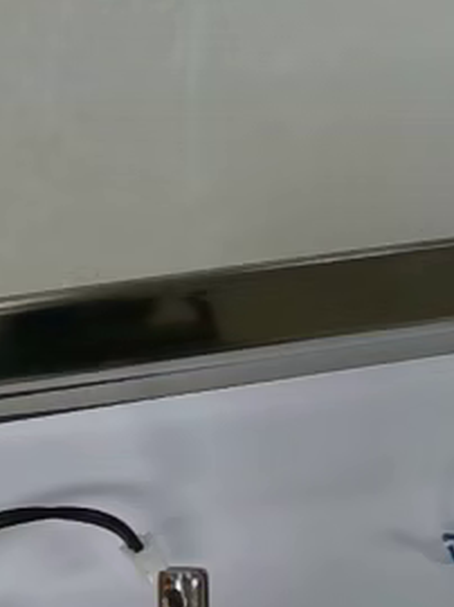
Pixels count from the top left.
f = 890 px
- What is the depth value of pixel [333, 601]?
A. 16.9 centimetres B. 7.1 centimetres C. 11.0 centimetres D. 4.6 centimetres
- A
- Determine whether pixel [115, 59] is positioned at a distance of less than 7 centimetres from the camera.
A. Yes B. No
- B
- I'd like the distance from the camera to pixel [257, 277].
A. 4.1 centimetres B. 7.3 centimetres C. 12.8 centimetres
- C
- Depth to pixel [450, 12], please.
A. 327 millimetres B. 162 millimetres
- B
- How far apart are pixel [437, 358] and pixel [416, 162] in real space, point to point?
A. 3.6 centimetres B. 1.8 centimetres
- A
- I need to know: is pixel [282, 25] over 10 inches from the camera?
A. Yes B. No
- B
